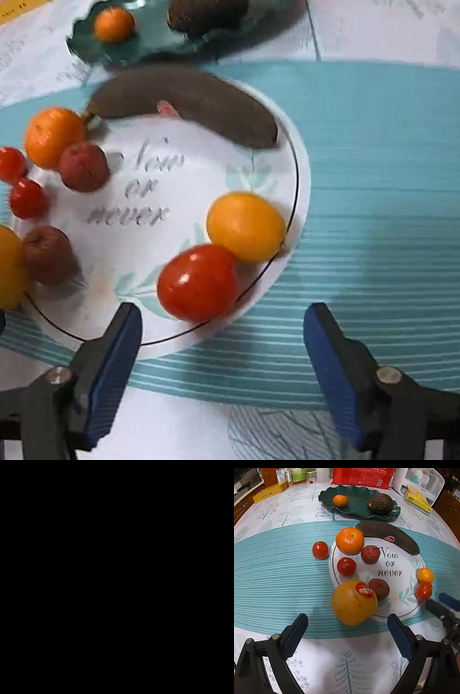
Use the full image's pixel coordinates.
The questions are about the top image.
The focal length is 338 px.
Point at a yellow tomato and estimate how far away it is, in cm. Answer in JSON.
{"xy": [246, 225], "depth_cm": 14.3}
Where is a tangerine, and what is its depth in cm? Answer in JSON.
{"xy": [113, 23], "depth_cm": 27.3}
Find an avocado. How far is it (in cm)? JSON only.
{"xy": [209, 0], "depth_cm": 22.1}
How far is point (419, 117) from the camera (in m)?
0.184
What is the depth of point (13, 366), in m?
0.157
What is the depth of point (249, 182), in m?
0.185
